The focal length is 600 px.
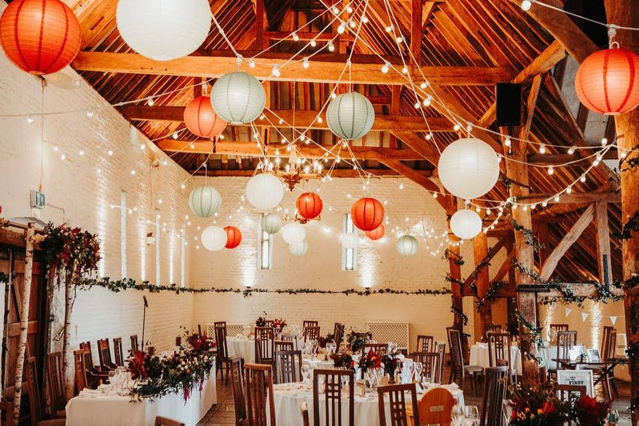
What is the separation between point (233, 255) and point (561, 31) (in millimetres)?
10879

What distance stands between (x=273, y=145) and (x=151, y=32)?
32.9 ft

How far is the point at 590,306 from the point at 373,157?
5225mm

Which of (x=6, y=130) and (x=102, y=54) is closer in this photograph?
(x=6, y=130)

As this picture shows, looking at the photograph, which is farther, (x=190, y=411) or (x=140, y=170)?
(x=140, y=170)

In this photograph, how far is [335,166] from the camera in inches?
588

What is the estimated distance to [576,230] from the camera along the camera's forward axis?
359 inches

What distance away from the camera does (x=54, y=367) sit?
19.4 feet

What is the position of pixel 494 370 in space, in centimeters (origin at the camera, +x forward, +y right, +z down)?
(475, 139, 125)

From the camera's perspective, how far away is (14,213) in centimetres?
645

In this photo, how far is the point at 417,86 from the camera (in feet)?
26.3

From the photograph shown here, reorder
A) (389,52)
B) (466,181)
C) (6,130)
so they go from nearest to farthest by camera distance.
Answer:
(466,181), (6,130), (389,52)

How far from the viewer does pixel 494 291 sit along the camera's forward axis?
1056 centimetres

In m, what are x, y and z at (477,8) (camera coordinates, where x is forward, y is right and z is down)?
(7.80, 2.06, -2.66)

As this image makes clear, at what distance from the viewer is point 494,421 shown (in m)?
4.73

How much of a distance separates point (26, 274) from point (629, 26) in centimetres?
624

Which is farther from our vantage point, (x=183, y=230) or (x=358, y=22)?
(x=183, y=230)

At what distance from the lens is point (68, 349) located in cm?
773

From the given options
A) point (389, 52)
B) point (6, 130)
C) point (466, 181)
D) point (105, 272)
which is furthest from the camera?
point (389, 52)

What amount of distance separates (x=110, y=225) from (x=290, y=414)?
555 centimetres

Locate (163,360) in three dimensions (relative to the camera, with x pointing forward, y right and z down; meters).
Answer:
(5.78, -1.51, 1.42)

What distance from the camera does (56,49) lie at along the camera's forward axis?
3.69 meters

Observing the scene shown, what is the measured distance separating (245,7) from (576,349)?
26.8 feet
